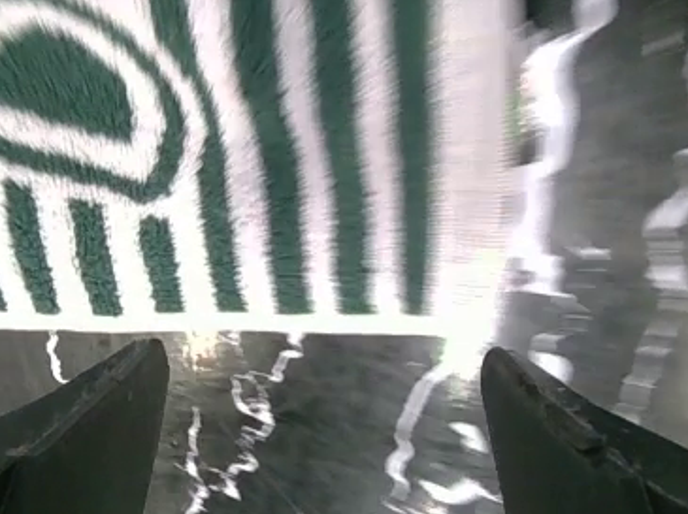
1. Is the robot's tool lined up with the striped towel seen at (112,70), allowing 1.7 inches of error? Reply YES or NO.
NO
